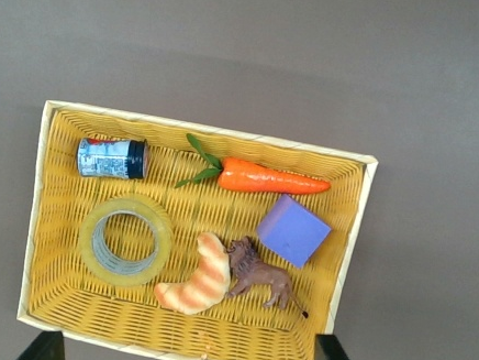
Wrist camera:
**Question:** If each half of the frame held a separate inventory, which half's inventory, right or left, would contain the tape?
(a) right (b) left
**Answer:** b

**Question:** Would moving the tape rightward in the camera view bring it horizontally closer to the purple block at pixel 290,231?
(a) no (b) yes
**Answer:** b

